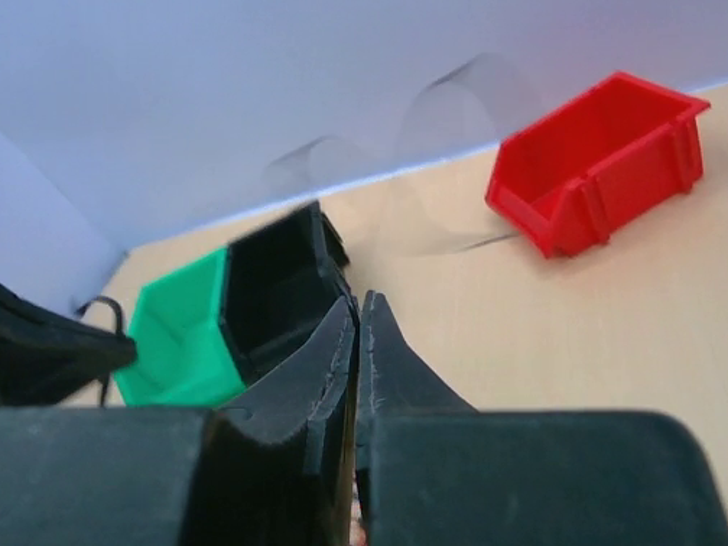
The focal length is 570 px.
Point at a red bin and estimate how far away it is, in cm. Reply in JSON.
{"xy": [584, 140], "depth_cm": 57.4}
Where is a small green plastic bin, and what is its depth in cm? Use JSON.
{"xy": [182, 367], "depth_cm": 64.5}
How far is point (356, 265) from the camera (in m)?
0.66
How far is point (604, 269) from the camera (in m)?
0.49
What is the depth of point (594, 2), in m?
0.58
